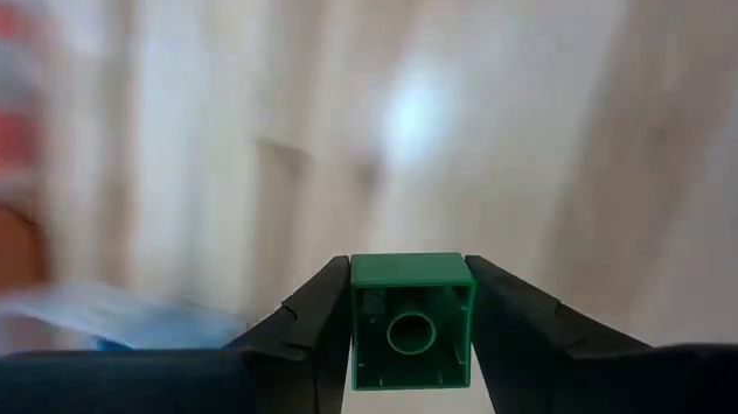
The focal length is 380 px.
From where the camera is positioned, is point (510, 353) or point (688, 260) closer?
point (510, 353)

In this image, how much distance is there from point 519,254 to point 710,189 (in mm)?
82

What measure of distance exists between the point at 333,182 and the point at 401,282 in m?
0.128

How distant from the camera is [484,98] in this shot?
17.9 centimetres

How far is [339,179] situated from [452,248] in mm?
72

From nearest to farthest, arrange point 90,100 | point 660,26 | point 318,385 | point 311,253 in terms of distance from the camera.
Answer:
point 318,385 < point 660,26 < point 311,253 < point 90,100

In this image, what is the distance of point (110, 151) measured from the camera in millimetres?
261

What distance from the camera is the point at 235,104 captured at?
223 millimetres

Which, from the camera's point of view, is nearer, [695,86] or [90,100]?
[695,86]

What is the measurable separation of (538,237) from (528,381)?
13.0 centimetres

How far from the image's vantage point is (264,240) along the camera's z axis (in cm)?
23.5

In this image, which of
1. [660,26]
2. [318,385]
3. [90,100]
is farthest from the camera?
[90,100]

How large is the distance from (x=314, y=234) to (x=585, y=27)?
0.552ft

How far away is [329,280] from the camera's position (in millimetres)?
88

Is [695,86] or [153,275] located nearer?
[695,86]

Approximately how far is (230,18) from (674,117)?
0.224 meters

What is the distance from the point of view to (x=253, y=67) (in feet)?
0.701

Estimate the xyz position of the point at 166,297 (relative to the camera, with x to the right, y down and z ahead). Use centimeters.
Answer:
(-14.7, 6.6, 27.2)

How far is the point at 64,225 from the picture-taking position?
292 mm

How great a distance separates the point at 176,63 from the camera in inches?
9.04

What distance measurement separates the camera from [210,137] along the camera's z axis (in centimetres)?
23.2

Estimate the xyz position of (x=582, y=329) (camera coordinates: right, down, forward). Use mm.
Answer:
(36, 21, 64)

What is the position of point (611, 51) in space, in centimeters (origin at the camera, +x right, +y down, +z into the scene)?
(10.3, -6.6, 16.0)
